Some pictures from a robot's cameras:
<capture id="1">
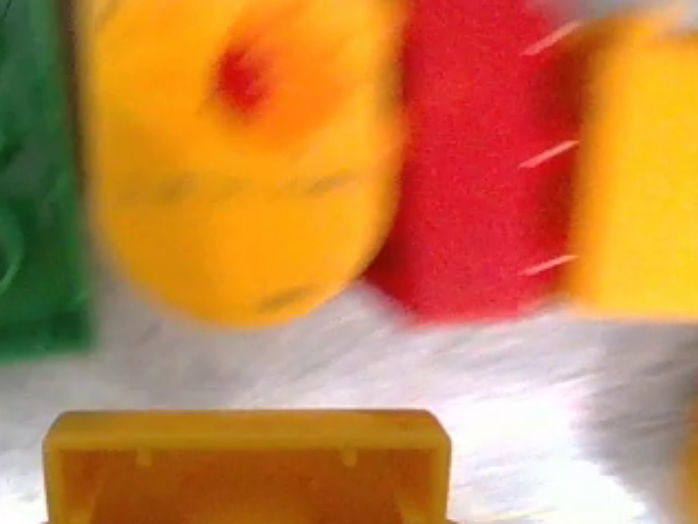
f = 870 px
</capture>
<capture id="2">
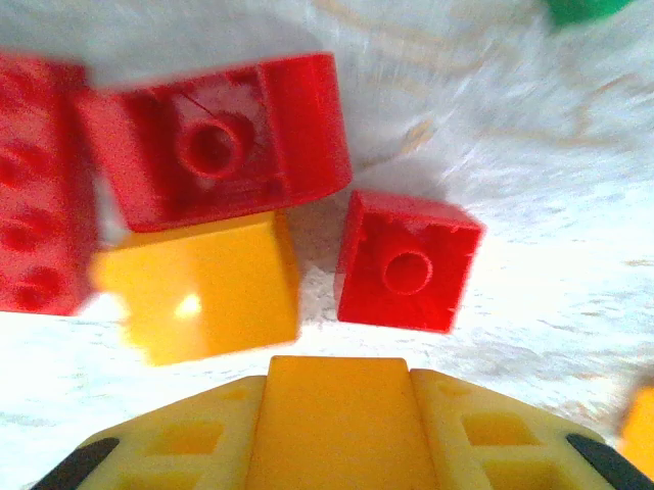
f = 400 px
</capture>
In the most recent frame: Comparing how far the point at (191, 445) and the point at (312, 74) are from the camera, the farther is the point at (312, 74).
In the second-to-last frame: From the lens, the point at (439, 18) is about 115 mm away.
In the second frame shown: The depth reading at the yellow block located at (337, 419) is 66 mm.
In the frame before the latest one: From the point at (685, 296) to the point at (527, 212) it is 28 mm.
